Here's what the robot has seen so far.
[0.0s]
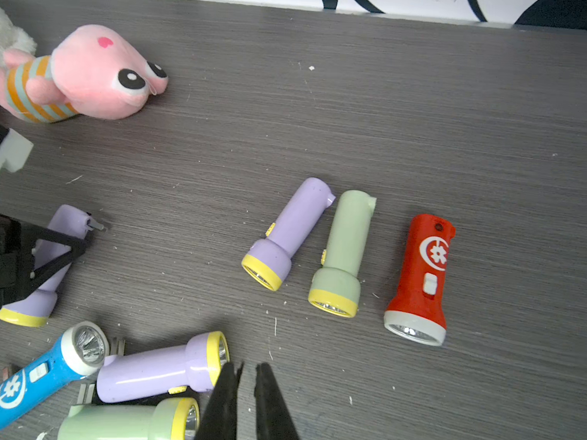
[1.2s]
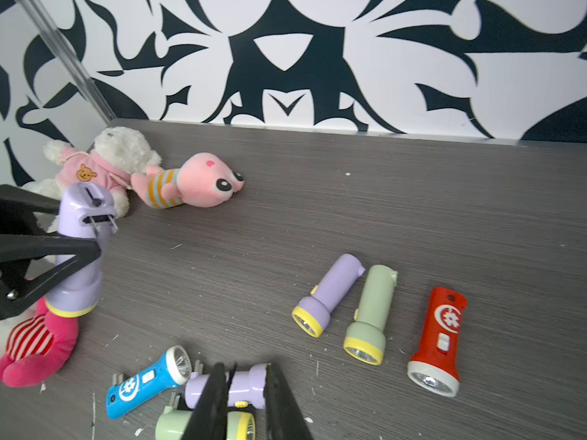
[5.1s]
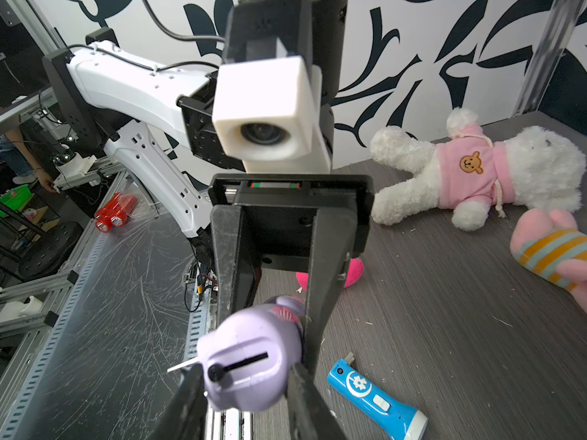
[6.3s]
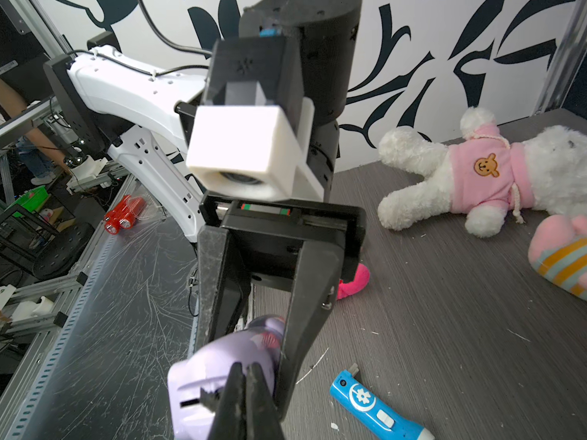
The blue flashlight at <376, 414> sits 330 mm from the camera.
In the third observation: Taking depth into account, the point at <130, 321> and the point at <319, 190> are 557 mm apart.
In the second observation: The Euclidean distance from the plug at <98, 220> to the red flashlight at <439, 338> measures 369 mm.
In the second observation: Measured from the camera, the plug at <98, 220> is 178 mm away.
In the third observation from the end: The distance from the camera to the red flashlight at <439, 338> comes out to 327 mm.
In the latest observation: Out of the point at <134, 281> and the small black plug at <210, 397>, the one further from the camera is the point at <134, 281>.
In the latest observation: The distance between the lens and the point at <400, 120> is 715 mm.
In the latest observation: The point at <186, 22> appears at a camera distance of 525 mm.
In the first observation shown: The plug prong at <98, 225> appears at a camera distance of 281 mm.
